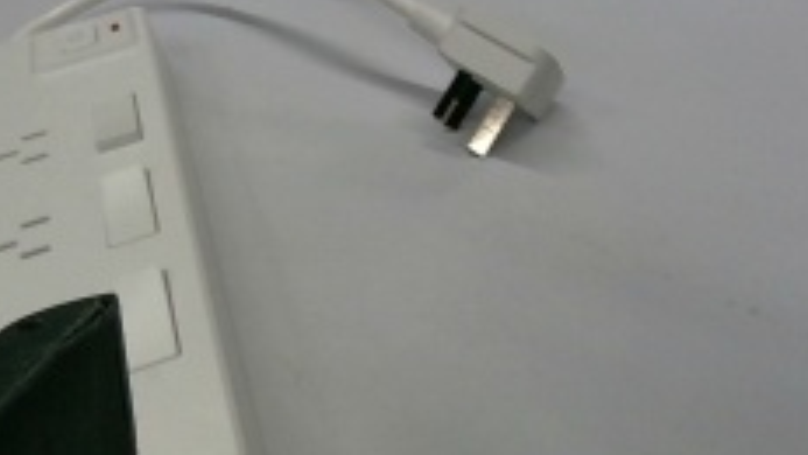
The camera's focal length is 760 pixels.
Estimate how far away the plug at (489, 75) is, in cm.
23.7
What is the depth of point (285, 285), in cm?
21.9
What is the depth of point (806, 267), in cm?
20.1
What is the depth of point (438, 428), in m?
0.182
